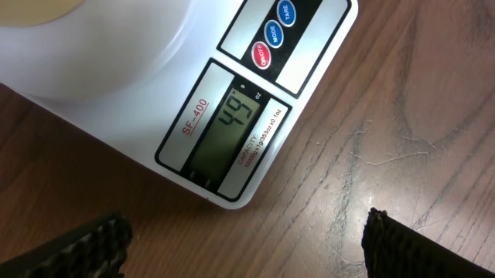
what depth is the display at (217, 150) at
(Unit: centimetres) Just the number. 14.8
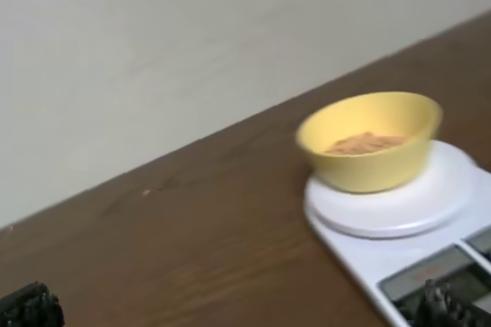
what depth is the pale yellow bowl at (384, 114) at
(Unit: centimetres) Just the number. 37.4
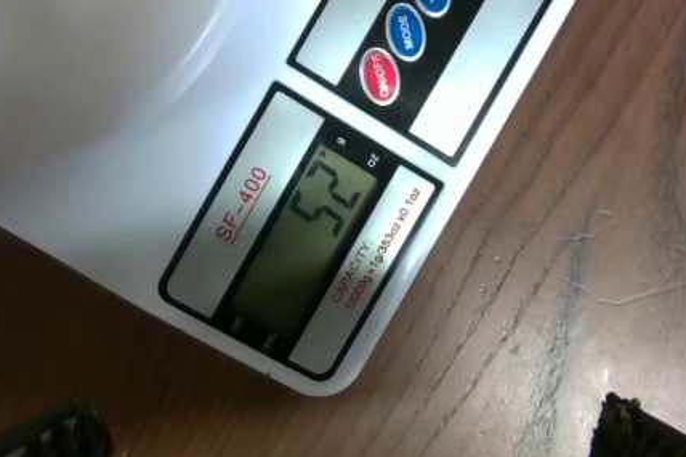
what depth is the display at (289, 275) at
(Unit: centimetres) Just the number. 14.8
